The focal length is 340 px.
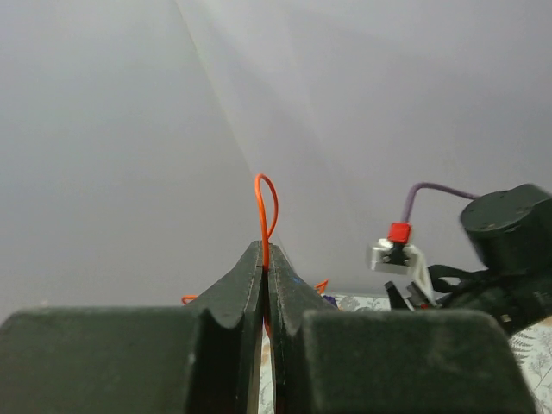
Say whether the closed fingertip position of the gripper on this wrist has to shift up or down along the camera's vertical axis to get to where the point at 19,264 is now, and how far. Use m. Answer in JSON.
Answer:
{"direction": "down", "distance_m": 0.068}

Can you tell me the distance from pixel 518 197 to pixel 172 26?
782mm

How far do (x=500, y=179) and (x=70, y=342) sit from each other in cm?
73.6

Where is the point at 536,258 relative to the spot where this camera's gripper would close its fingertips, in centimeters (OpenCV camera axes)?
(22.0, 2.1, 12.4)

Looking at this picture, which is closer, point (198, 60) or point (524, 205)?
point (524, 205)

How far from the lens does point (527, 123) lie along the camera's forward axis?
554 millimetres

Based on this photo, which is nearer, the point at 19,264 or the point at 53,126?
the point at 19,264

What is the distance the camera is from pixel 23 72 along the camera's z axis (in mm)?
557

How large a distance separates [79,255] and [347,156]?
0.573 meters

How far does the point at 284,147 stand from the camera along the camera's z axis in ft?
2.741

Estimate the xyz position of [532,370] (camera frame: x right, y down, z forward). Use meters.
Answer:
(0.433, 0.263, 0.550)

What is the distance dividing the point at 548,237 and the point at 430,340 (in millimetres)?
320

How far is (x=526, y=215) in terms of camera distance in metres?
0.263

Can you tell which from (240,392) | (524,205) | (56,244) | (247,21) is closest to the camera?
(240,392)

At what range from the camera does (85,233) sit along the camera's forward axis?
0.608m

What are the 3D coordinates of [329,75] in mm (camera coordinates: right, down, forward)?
(122, -274, 686)

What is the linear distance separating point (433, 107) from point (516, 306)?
0.430 metres

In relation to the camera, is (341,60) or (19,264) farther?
(341,60)

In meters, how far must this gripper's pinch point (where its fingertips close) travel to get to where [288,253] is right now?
0.881

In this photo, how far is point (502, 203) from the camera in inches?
11.33

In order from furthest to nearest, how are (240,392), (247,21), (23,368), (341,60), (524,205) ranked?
1. (247,21)
2. (341,60)
3. (524,205)
4. (240,392)
5. (23,368)

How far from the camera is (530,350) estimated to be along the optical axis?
1.899 feet

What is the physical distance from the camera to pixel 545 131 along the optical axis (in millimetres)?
548

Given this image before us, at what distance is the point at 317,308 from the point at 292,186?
81.3 cm

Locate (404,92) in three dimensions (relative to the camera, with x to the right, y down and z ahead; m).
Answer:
(0.254, -0.220, 0.628)

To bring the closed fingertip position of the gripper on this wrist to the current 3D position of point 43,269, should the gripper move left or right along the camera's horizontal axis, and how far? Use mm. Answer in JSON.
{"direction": "left", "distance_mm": 372}

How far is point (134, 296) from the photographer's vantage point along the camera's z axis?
0.664 m
